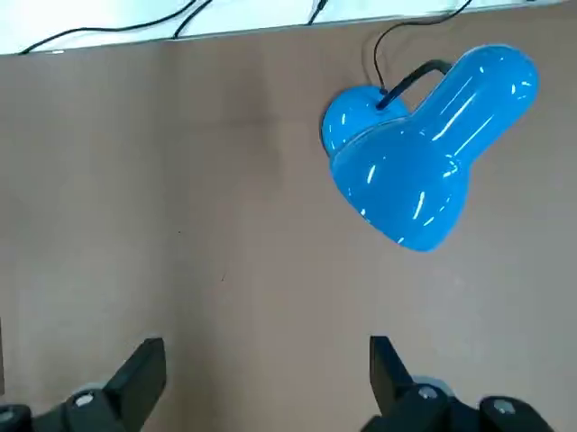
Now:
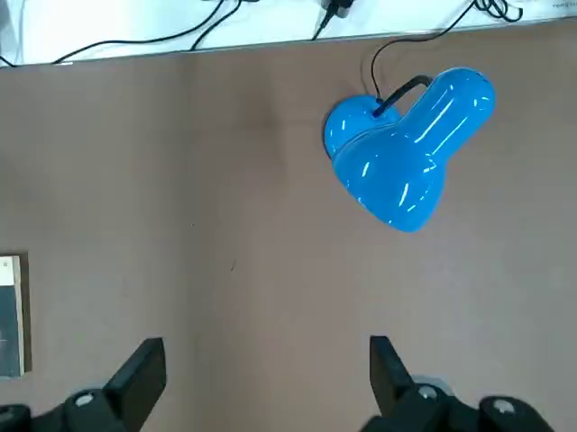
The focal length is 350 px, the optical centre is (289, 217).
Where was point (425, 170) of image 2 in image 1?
[446, 174]
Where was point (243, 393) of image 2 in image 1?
[236, 415]
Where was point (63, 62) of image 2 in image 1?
[31, 52]
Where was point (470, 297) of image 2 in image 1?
[484, 308]
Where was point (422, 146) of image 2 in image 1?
[441, 145]
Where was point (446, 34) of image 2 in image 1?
[458, 16]
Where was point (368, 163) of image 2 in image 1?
[374, 166]
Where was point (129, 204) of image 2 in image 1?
[108, 209]
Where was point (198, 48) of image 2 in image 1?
[181, 35]
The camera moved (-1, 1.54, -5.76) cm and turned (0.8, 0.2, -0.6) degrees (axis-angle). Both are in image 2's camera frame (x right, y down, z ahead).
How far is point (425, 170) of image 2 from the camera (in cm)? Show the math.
In image 1: (446, 174)
Lens distortion: small
Without the rotation = (446, 174) rotated by (-0.8, -0.2, 0.6) degrees = (445, 181)
Shift in x = 445 - 425 = 20 px
Pixels from centre = 445 - 289 = 156 px
Depth = (focal length · move right - pixels from centre · move ahead) / shift = (350 · (-1) - 156 · (-5.76)) / 20 = (-350 - (-898.56)) / 20 = 548.56 / 20 = 27.4 cm
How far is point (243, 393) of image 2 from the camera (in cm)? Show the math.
In image 1: (236, 415)
Lens distortion: small
Without the rotation = (236, 415) rotated by (-0.8, -0.2, 0.6) degrees = (232, 421)
Shift in y = 421 - 393 = 28 px
Pixels from centre = 421 - 217 = 204 px
Depth = (focal length · move down - pixels from centre · move ahead) / shift = (350 · 1.54 - 204 · (-5.76)) / 28 = (539 - (-1175.04)) / 28 = 1714.04 / 28 = 61.2 cm
